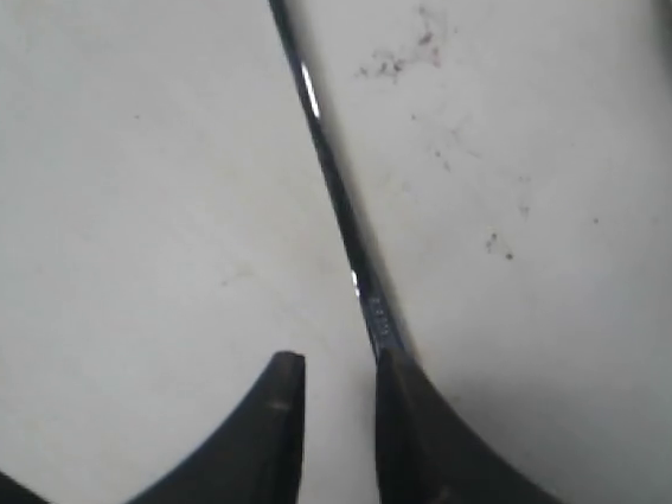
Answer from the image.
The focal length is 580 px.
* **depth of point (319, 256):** 147 mm
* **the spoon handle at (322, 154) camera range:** 136 mm
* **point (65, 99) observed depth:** 129 mm
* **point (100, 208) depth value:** 140 mm
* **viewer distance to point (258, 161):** 136 mm
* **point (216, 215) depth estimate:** 141 mm
